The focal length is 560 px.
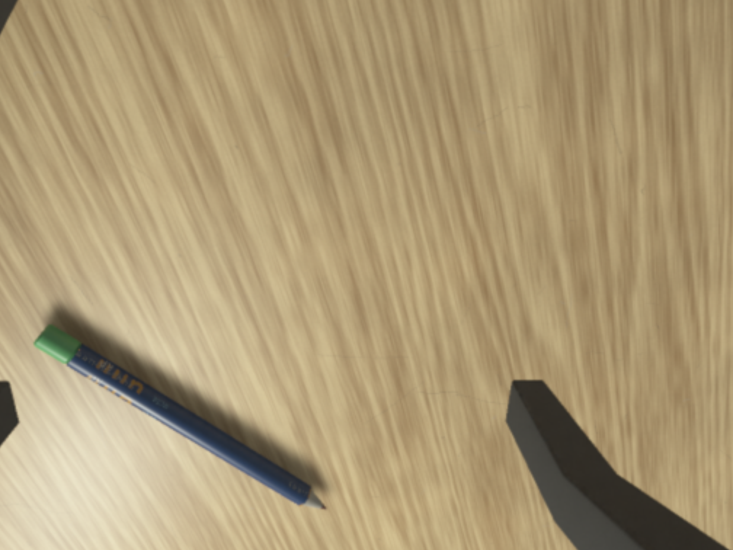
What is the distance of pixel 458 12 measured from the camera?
173mm

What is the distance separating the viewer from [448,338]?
8.87 inches

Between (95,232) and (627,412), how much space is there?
0.754 feet

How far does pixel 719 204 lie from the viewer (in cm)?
21.1

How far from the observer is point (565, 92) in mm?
187

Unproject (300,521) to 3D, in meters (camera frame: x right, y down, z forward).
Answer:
(-0.031, 0.115, 0.262)

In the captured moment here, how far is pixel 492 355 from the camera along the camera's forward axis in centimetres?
23.1

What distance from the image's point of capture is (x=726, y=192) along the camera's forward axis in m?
0.209

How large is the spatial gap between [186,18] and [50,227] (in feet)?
0.284

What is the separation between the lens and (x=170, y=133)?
7.08 inches

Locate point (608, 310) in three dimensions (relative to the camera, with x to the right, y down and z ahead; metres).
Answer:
(0.095, 0.014, 0.227)

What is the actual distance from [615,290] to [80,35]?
0.208 meters

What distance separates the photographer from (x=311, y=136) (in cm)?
18.5

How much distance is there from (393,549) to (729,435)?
16.3cm

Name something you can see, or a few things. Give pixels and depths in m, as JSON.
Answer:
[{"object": "pen", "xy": [173, 415], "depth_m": 0.219}]
